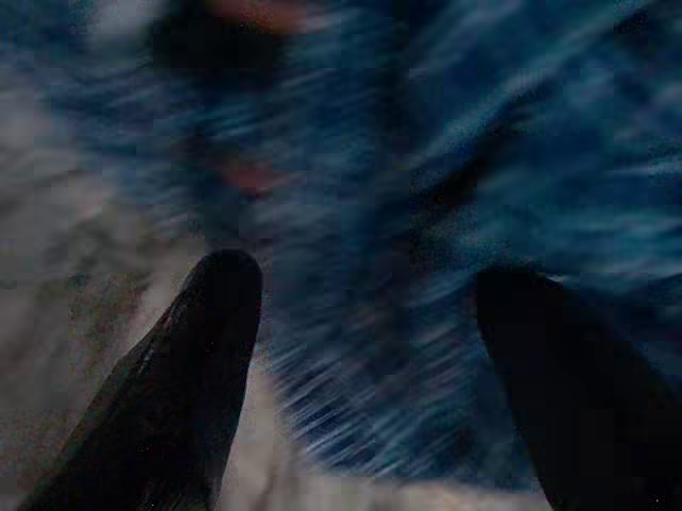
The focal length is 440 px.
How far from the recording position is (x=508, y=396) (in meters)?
0.086

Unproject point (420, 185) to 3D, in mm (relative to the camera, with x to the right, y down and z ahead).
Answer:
(15, -14, 85)

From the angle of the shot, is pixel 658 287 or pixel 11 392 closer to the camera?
pixel 658 287

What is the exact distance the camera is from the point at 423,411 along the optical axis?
0.114 meters

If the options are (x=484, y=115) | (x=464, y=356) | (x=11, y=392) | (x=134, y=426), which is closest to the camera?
(x=134, y=426)

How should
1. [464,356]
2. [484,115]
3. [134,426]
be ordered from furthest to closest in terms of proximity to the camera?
1. [464,356]
2. [484,115]
3. [134,426]

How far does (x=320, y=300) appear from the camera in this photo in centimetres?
11.3

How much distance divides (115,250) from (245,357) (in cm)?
97.2

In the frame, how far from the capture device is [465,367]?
0.112 metres

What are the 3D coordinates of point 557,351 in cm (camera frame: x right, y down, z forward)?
(3.4, 1.5, 6.9)

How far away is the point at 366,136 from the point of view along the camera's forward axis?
83mm

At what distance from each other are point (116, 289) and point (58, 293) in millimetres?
119

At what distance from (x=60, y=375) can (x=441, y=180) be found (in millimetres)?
928

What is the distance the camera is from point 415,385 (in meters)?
0.113

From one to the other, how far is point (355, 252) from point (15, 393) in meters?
0.943

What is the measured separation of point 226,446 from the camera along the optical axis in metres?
0.085

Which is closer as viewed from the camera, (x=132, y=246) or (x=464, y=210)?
(x=464, y=210)

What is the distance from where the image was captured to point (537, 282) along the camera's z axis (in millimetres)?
83

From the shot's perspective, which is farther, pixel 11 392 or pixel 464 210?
pixel 11 392

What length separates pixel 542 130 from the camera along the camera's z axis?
0.242 ft

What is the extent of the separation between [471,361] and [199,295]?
7.1cm

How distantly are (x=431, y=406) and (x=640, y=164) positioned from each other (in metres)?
0.074

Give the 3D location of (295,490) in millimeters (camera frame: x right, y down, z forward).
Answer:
(-77, 369, 673)
